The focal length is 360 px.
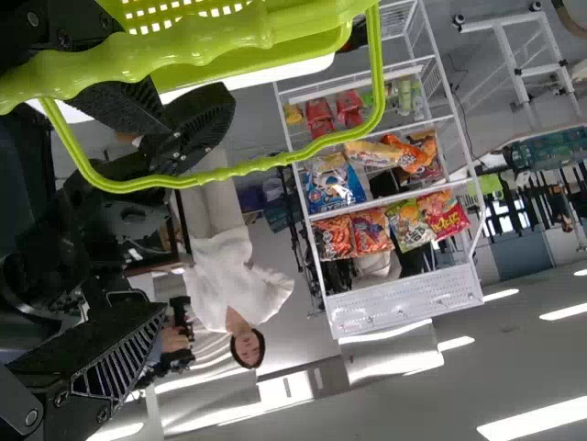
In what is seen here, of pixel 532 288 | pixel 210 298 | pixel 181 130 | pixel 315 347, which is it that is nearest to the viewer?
pixel 181 130

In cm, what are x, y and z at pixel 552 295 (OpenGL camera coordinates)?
(465.8, -140.6, -638.9)

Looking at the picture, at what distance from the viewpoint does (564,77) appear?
73.97 inches

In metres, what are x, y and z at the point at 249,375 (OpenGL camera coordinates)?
(-0.442, -1.598, -3.622)

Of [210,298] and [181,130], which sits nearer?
[181,130]

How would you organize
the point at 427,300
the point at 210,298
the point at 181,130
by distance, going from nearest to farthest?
the point at 181,130 → the point at 427,300 → the point at 210,298

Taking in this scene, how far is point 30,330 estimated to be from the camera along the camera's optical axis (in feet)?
1.25

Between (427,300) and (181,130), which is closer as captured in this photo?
(181,130)

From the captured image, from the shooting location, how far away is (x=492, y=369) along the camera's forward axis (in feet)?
13.10

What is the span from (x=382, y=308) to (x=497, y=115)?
301.3cm

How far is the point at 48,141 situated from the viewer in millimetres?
1185

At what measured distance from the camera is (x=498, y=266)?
873.4 cm

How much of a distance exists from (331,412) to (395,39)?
363.6 centimetres

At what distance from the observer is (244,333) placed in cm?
209.8

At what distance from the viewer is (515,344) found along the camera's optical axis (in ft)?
14.83

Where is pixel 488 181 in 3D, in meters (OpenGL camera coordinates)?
(1.327, 0.241, -2.429)

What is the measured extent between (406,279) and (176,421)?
3.12 meters

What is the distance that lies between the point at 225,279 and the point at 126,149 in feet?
4.23

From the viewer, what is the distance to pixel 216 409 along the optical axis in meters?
3.59

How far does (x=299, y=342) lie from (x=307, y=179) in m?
2.87

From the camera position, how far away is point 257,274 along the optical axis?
2.09 m

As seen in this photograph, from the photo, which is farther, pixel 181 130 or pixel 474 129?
pixel 474 129

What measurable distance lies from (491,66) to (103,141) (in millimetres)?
2716
